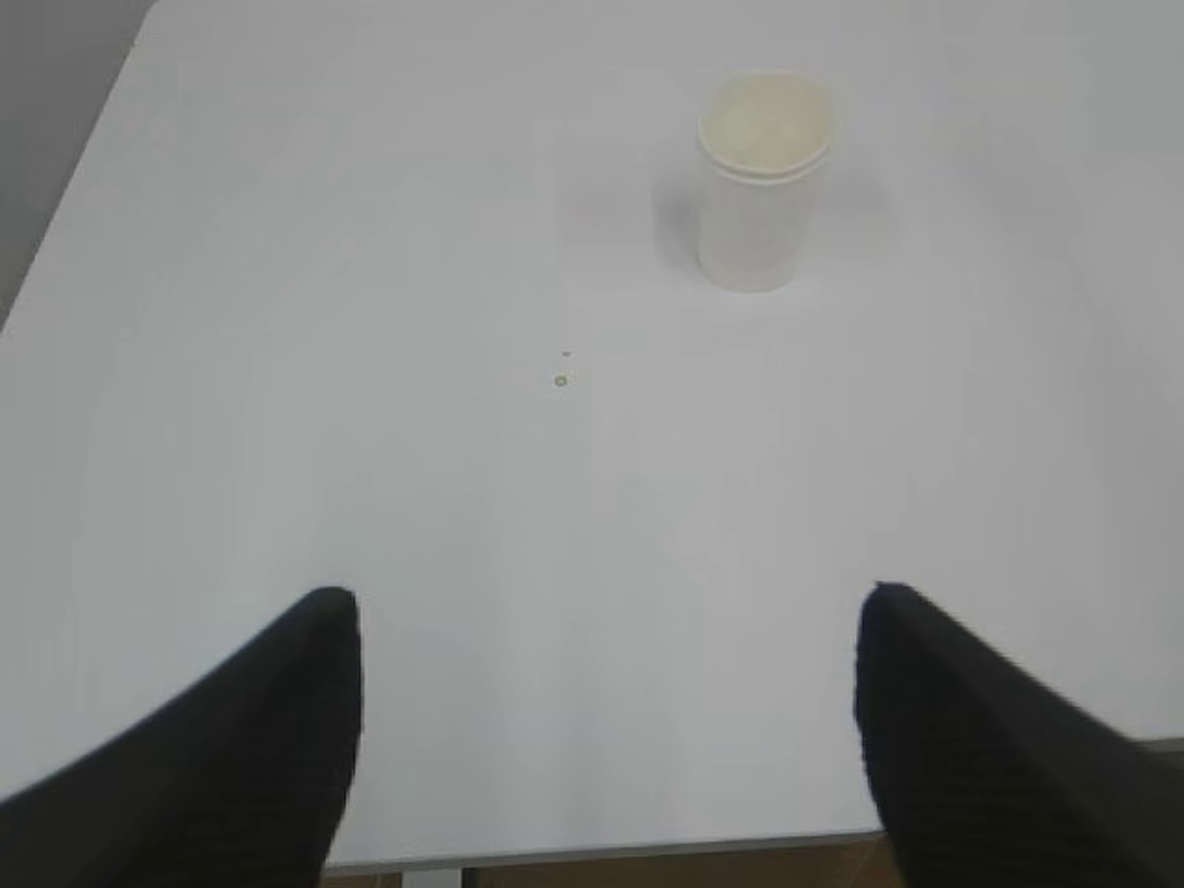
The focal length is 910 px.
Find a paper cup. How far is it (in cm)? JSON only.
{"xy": [766, 128], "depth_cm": 46.7}
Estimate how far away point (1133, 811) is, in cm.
7.0
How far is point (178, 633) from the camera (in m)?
0.37
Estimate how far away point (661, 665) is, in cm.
36.0
